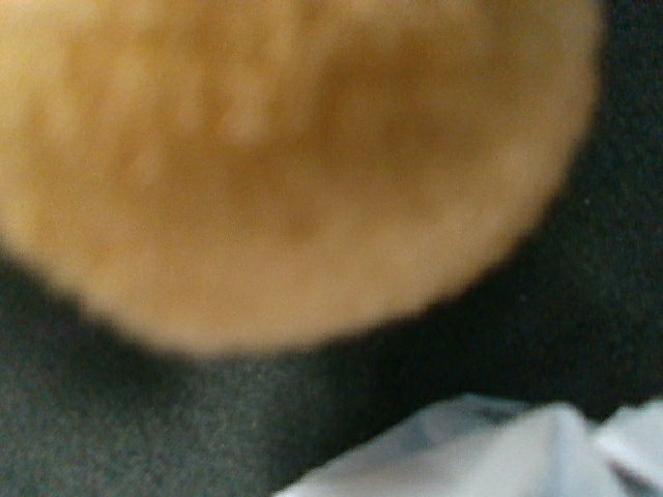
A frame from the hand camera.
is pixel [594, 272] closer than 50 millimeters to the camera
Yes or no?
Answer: No.
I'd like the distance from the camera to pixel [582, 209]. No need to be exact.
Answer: Pixel [582, 209] sits 87 millimeters from the camera.
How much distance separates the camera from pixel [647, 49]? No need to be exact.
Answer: Pixel [647, 49] has a depth from the camera of 87 millimeters.
